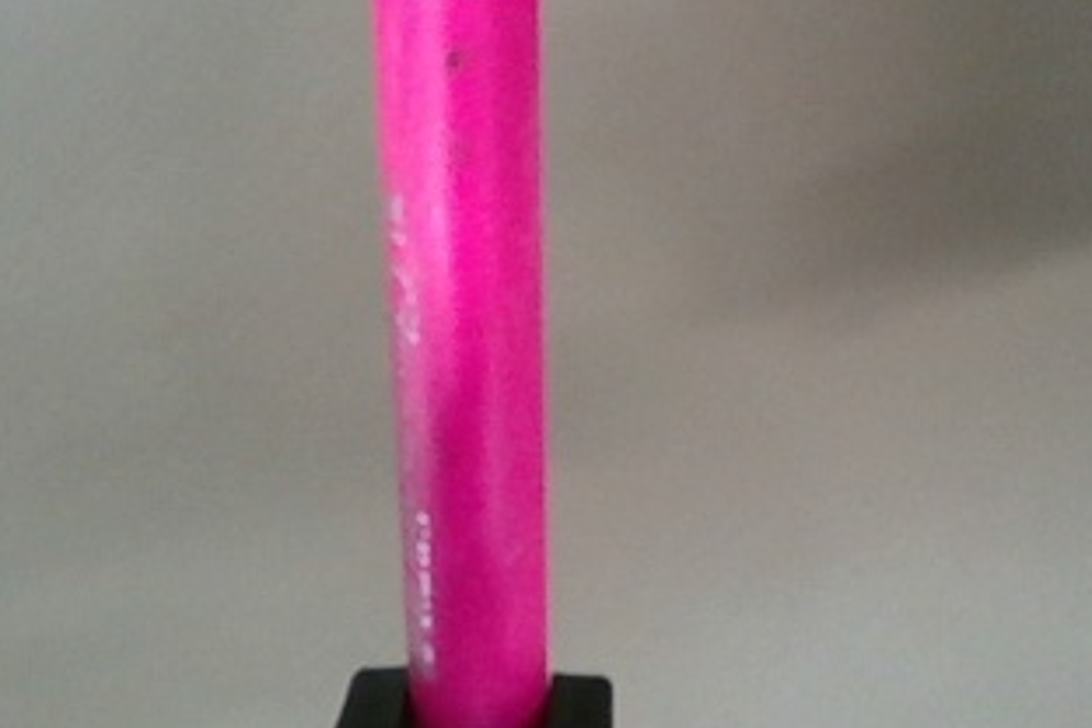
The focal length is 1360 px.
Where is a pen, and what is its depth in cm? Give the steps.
Position in the image: (460, 435)
Edge pixels: (383, 193), (540, 191)
Apparent size = sqrt((540 - 383)^2 + (193 - 191)^2) = 157 px
True size: about 1.4 cm
Depth = focal length * true size / apparent size = 1360 * 1.4 / 157 = 12.1 cm
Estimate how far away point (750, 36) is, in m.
0.21
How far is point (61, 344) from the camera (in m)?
0.27
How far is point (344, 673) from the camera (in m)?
0.33
